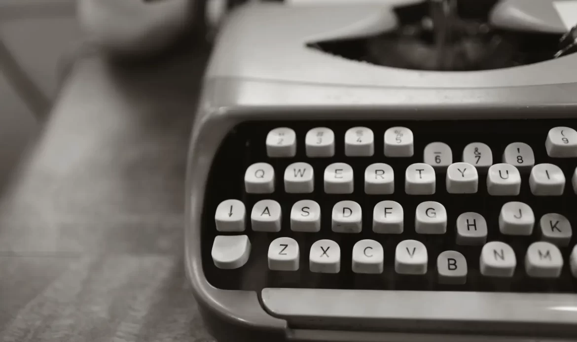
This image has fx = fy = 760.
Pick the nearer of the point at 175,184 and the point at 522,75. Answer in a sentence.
The point at 522,75 is closer.

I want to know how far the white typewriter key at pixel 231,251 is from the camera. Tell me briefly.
Close to 349 millimeters.

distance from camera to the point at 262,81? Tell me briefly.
Somewhere near 372 millimeters.

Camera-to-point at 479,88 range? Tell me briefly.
Depth: 354 millimeters.

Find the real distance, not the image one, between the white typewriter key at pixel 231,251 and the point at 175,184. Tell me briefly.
About 96 millimeters, straight-line.

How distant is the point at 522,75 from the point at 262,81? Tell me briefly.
~123 millimeters

